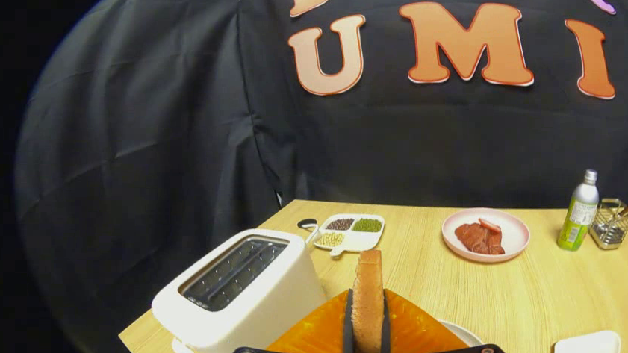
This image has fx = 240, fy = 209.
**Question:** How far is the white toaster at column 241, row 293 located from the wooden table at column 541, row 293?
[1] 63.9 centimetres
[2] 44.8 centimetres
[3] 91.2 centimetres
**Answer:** 2

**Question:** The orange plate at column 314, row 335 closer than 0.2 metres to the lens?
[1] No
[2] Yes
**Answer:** 2

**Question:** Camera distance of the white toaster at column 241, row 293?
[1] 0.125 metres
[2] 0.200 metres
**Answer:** 2

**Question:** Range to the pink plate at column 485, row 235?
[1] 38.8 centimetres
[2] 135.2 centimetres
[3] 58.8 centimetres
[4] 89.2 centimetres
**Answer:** 1

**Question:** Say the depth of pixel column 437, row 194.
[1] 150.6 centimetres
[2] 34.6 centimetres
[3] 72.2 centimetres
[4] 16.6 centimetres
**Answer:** 3

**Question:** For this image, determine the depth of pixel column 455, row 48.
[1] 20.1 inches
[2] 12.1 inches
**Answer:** 1

